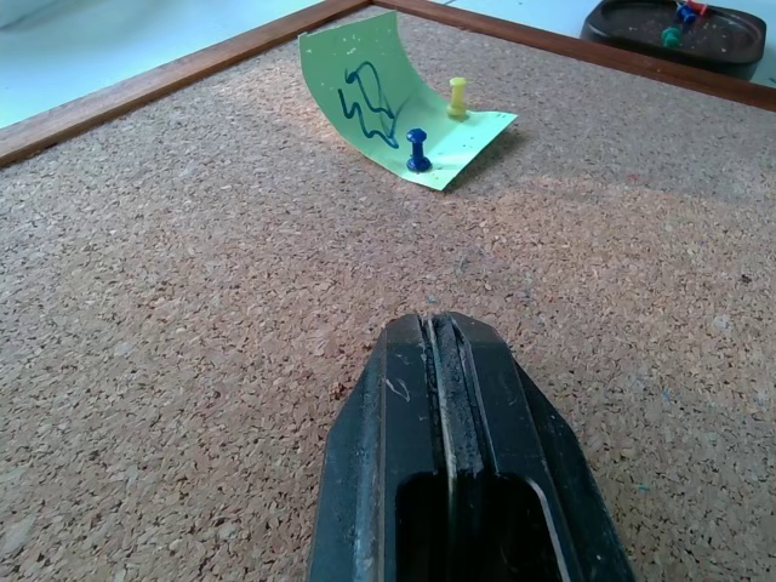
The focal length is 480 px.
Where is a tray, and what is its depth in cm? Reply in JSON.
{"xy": [631, 27], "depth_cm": 25.6}
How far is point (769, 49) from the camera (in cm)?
25.9
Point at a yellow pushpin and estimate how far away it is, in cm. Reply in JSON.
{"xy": [457, 96], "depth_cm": 17.9}
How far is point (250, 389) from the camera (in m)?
0.101
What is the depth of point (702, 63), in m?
0.228
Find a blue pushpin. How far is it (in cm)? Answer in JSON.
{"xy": [418, 150], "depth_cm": 15.3}
